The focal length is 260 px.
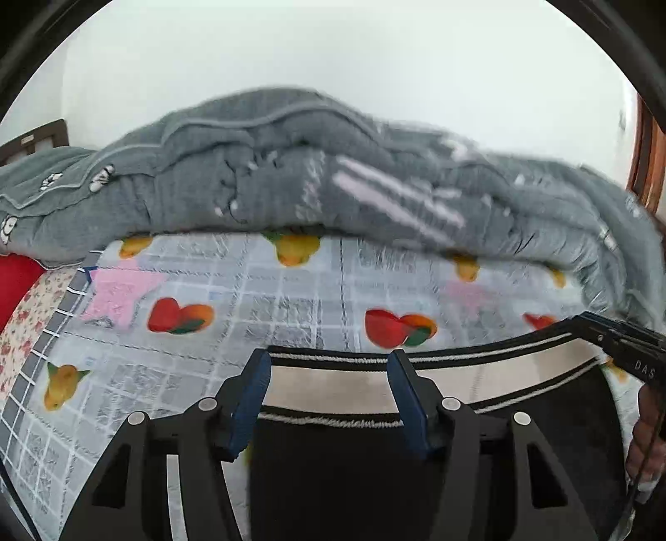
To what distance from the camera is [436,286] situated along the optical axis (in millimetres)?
307

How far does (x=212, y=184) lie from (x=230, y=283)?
0.145 metres

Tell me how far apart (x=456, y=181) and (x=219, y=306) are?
0.331 metres

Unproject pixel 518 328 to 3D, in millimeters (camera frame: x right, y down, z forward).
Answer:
(249, 52, 268)

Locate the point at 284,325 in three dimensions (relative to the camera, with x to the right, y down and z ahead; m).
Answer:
(-0.045, 0.036, 0.249)

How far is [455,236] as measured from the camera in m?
0.295

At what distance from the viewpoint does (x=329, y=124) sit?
275 millimetres

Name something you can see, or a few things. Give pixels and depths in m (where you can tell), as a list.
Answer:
- grey quilt (291, 175): 0.282 m
- fruit-print bedsheet (249, 300): 0.265 m
- striped waistband (333, 387)

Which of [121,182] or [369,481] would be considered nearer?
[369,481]

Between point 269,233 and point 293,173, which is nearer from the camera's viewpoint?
point 293,173

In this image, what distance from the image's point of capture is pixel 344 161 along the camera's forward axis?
27.9 cm

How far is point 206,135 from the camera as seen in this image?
28.6 cm

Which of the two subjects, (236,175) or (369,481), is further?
(236,175)

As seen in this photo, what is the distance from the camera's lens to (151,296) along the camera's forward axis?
248mm

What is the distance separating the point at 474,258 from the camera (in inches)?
13.57

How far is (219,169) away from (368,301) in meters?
0.264

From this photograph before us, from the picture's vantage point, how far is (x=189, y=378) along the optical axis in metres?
0.181

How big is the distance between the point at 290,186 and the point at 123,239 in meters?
0.272
